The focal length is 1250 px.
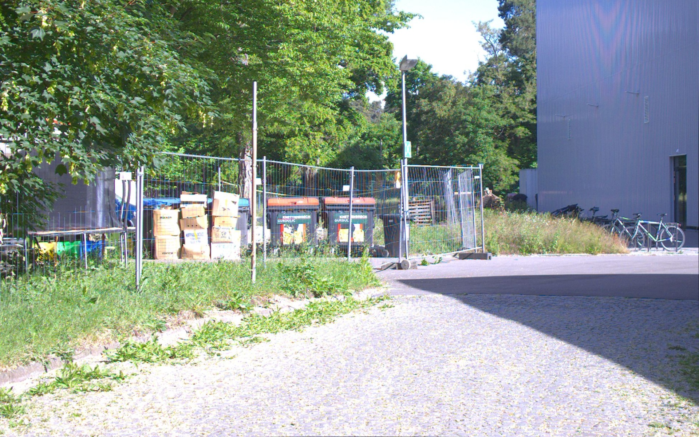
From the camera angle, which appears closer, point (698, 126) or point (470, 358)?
point (470, 358)

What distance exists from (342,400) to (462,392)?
35.7 inches

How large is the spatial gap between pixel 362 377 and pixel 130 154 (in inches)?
153

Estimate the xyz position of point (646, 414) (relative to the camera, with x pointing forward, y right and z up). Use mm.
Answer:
(8651, 2071, -1378)

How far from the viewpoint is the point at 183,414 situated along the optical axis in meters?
8.49

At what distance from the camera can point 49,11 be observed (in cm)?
1162

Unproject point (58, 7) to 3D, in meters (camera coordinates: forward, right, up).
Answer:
(11.65, -2.70, 1.92)

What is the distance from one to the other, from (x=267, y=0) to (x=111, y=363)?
17.4 metres

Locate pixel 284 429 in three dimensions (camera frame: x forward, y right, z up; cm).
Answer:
(808, -40, -138)

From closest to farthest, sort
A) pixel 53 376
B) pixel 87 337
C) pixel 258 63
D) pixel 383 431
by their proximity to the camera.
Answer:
pixel 383 431, pixel 53 376, pixel 87 337, pixel 258 63

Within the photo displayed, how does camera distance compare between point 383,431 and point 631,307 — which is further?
point 631,307

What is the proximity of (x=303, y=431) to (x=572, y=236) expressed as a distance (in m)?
23.8

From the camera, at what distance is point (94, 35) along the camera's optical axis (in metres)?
11.9

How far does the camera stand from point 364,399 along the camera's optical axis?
8995 millimetres

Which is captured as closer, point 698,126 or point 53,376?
point 53,376

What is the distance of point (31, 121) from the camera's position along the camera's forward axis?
11731mm

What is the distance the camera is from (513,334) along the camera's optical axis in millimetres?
13153

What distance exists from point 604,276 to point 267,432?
48.2 ft

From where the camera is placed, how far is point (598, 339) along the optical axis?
12.7 metres

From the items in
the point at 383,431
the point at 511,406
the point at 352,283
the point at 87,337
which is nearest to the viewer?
the point at 383,431

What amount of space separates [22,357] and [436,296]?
27.5 ft

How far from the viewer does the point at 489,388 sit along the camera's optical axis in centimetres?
962

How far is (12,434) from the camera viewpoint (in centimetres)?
789
